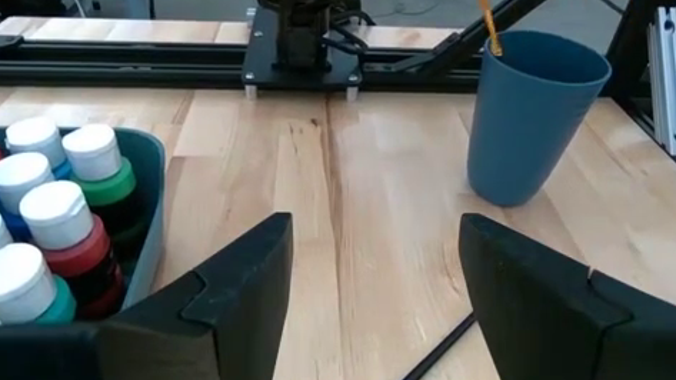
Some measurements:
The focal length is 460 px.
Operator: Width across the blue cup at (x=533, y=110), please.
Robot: 7.5 cm
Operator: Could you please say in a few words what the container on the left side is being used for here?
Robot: Holding small bottles
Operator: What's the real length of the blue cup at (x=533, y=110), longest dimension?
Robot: 13.4 cm
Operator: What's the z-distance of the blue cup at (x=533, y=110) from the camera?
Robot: 31.1 cm
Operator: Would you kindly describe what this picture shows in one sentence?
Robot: Two dark gripper fingers reach over a light wooden table with a blue cup on the right, a bin of white-capped bottles on the left, and black metal equipment at the back.
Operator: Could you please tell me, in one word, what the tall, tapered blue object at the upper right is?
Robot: Cup
